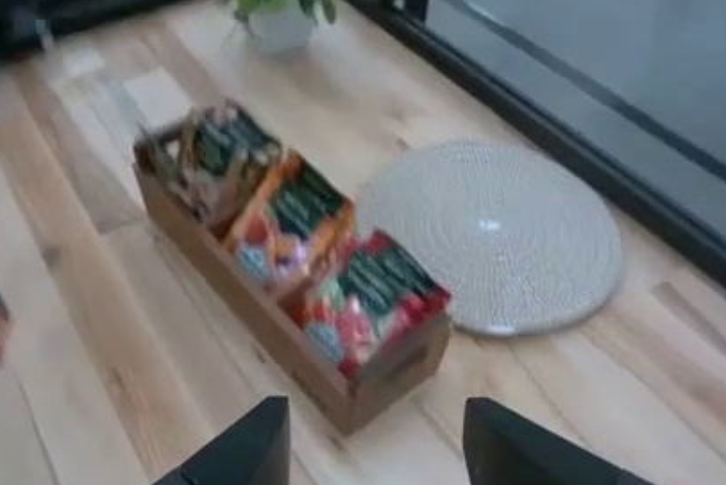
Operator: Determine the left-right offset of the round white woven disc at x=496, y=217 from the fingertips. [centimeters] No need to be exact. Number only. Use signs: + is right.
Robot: 12
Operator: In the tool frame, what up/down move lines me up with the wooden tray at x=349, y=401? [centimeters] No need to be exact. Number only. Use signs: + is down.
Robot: 10
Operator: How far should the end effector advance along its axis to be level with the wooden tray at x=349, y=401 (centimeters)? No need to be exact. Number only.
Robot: 18
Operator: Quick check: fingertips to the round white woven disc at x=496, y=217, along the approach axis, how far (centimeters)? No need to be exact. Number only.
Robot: 34
